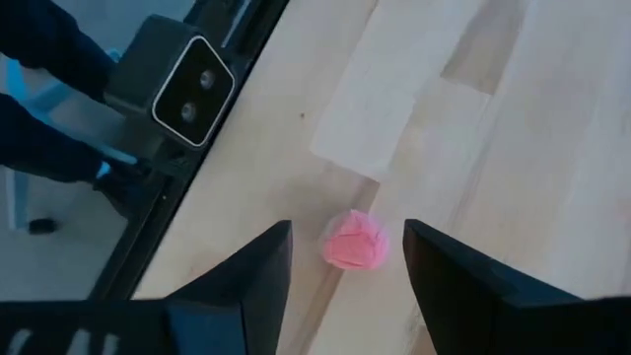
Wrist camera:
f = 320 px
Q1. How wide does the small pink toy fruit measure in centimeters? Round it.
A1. 3 cm.

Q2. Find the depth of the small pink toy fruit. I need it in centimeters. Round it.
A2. 14 cm.

